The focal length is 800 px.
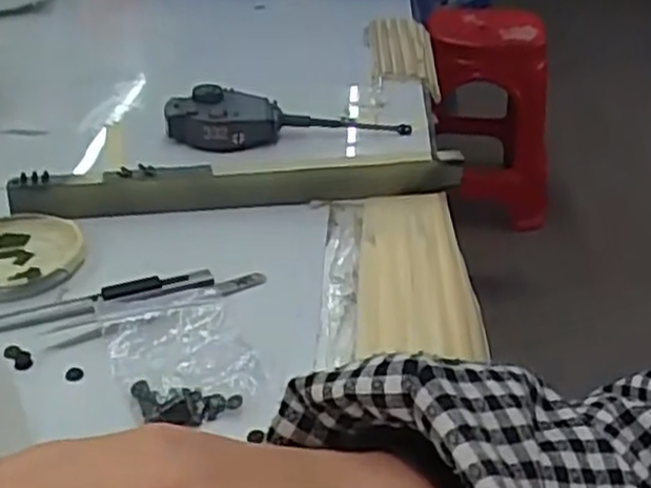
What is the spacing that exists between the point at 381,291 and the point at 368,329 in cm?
3.2

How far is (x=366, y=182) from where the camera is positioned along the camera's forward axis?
53.4cm

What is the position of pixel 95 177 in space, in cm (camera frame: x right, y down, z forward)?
(-14.6, -4.2, 50.0)

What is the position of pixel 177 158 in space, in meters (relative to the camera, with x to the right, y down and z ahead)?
(-0.117, -0.068, 0.627)

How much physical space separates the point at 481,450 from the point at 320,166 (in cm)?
34.0

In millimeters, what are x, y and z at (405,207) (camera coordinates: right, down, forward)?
(53, -24, 529)

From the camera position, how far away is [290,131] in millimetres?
623

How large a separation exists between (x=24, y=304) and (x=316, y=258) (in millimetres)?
168

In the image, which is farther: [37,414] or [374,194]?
[374,194]

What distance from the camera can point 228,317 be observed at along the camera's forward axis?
41.7cm

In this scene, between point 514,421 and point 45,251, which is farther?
point 45,251

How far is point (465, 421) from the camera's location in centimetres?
20.4

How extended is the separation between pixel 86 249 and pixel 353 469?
29.8cm

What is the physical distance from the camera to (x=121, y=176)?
0.504 meters

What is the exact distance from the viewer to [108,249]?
47.4cm

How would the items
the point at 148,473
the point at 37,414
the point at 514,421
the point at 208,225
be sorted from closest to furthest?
the point at 148,473
the point at 514,421
the point at 37,414
the point at 208,225

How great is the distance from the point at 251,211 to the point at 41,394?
0.651ft

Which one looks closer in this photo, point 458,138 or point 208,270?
point 208,270

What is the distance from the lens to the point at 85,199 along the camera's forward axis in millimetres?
507

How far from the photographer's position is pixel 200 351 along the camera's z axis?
39.2 centimetres

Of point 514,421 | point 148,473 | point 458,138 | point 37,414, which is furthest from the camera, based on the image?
point 458,138

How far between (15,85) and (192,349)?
0.595 metres

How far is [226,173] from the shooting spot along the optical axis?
514 millimetres
